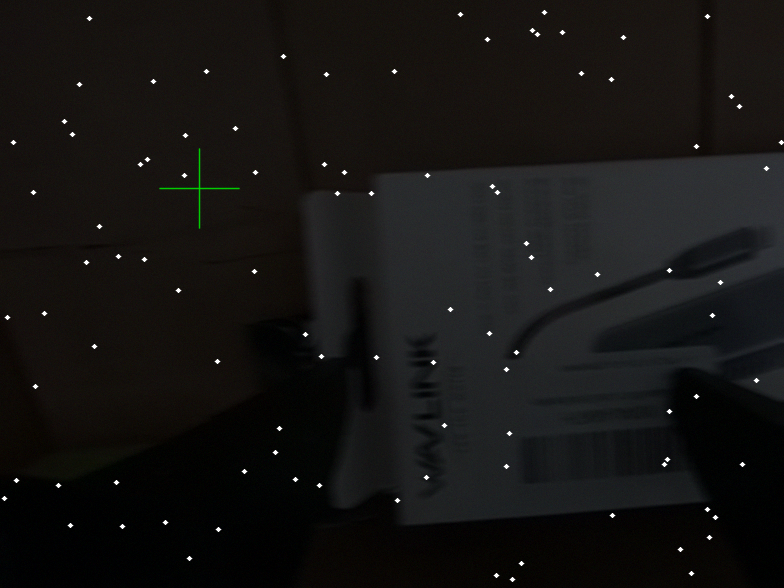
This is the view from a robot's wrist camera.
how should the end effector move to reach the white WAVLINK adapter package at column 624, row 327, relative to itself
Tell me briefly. Travel 2.3 cm to the right, 1.3 cm up and 0.4 cm forward.
